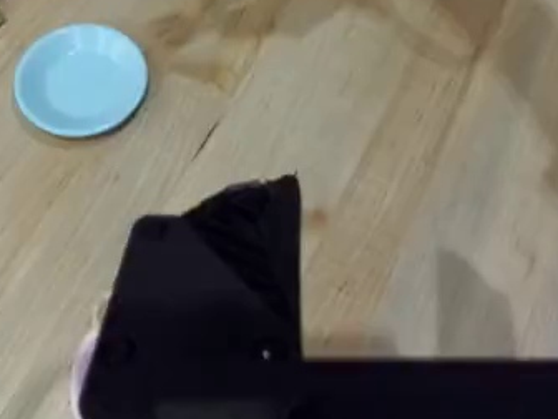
<question>From this photo, how wide is the plate at column 83, row 69?</question>
<answer>8 cm.</answer>
